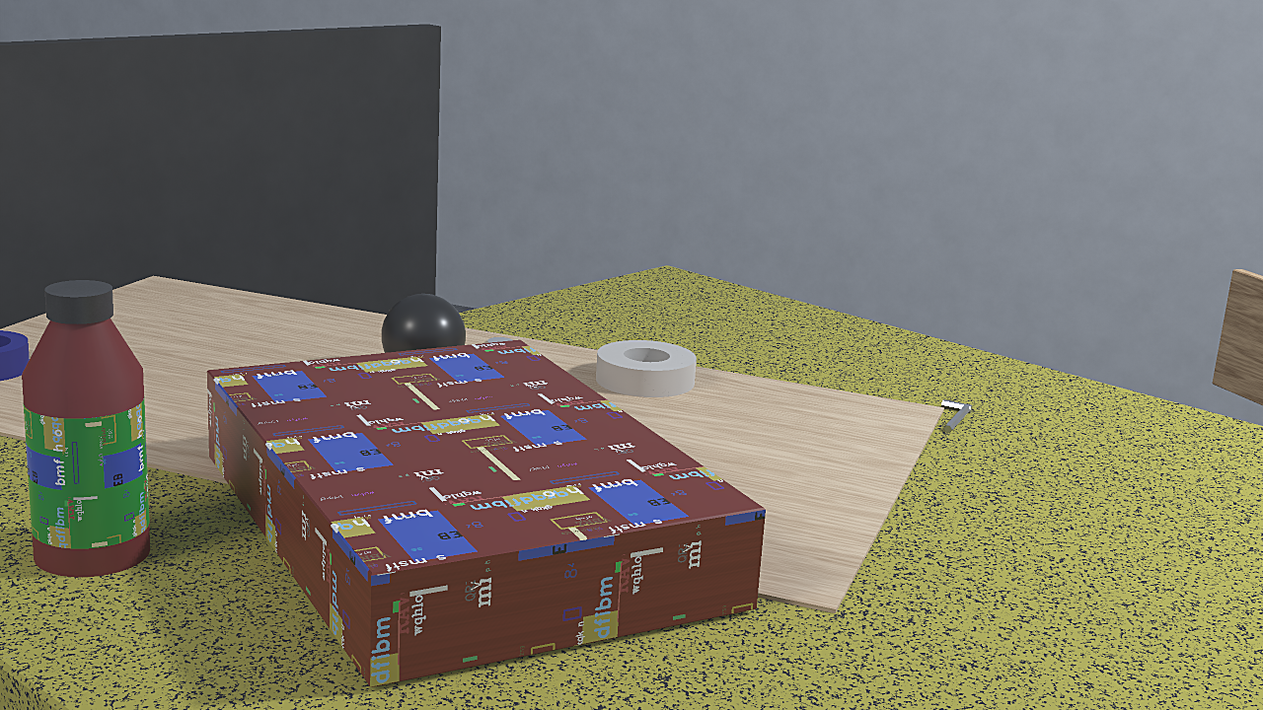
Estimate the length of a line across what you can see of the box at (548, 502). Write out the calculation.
True size ≈ 23.9 cm
Edges: (261, 531), (731, 485)
Apparent size = sqrt((731 - 261)^2 + (531 - 485)^2) = 472 px
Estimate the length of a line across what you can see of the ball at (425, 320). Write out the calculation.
True size ≈ 5.2 cm
Edges: (382, 325), (461, 317)
Apparent size = sqrt((461 - 382)^2 + (325 - 317)^2) = 79 px
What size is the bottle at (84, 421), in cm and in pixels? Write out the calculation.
True size ≈ 14.2 cm
Edges: (77, 280), (92, 576)
Apparent size = sqrt((92 - 77)^2 + (576 - 280)^2) = 296 px
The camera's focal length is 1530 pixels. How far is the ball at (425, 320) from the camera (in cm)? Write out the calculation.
Distance = focal length * true size / apparent size = 1530 * 5.2 / 79 = 100.7 cm
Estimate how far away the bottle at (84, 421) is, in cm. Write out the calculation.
Distance = focal length * true size / apparent size = 1530 * 14.2 / 296 = 73.4 cm
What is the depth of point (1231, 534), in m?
0.866
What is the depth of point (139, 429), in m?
0.735
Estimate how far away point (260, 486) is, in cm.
78.1
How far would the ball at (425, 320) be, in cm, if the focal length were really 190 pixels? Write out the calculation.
Distance = focal length * true size / apparent size = 190 * 5.2 / 79 = 12.5 cm
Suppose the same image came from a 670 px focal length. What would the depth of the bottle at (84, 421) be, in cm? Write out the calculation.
Distance = focal length * true size / apparent size = 670 * 14.2 / 296 = 32.1 cm
